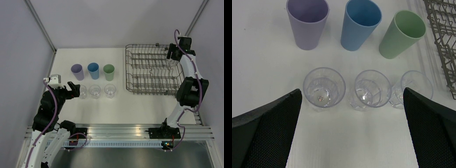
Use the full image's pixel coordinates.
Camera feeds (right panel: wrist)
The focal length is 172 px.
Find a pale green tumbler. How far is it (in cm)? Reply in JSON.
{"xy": [403, 35], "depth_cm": 39.4}
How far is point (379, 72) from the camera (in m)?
0.379
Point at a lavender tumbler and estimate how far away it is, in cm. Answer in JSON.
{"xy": [307, 19], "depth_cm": 43.0}
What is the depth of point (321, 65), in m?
0.449
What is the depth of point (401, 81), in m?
0.394
